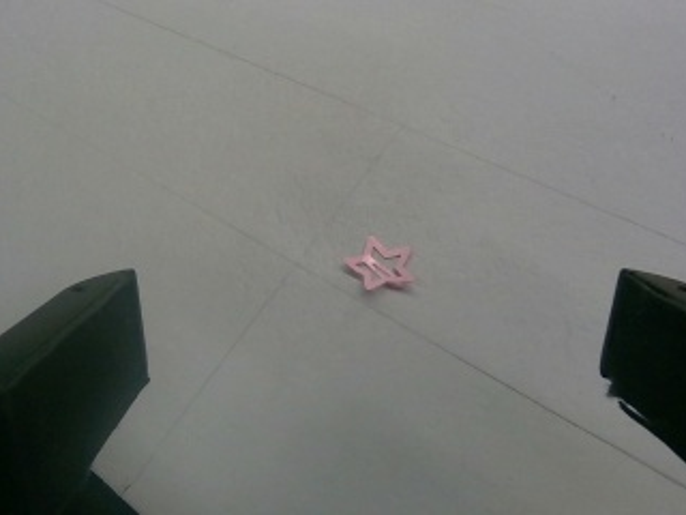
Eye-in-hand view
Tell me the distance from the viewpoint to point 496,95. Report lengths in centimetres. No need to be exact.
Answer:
24 centimetres
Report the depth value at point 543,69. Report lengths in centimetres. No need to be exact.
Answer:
25 centimetres
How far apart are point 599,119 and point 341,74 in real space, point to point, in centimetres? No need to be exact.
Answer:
13 centimetres
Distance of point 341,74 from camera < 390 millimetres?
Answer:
Yes
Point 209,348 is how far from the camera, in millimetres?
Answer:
187 millimetres
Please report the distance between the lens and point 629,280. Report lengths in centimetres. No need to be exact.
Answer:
8 centimetres
